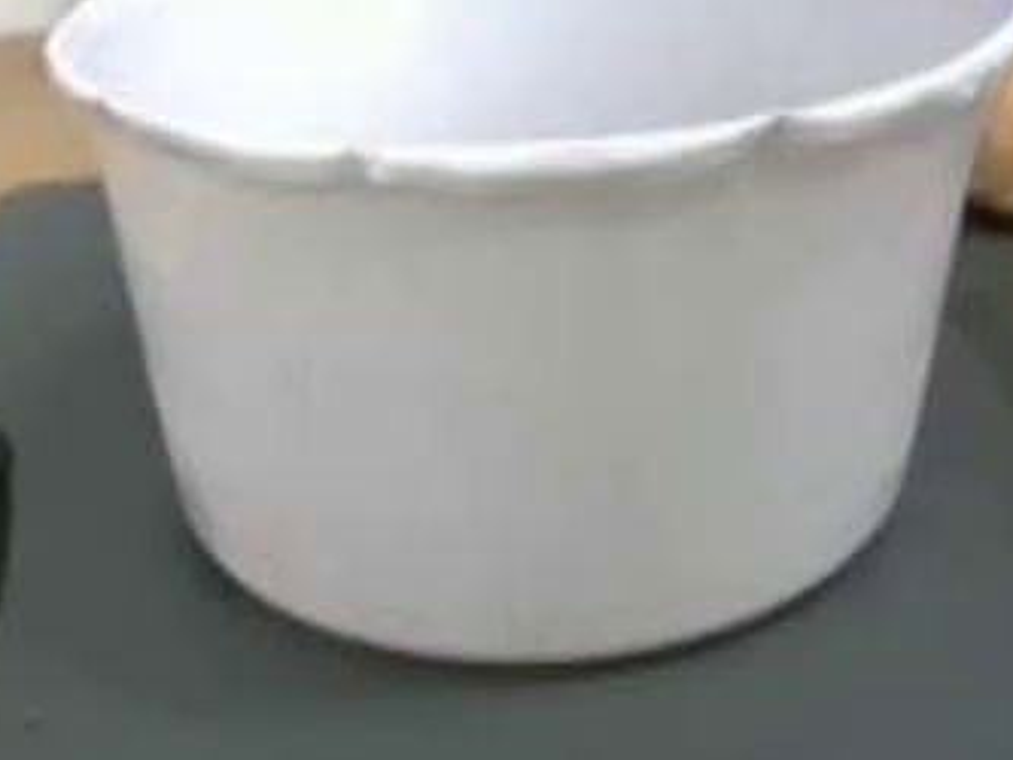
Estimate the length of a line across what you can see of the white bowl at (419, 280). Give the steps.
True size ~ 17.8 cm
Opposite edges: (130, 290), (951, 263)
Apparent size = sqrt((951 - 130)**2 + (290 - 263)**2) = 821 px
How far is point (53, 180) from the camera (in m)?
0.615
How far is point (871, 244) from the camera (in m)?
0.303
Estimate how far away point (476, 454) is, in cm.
30.1
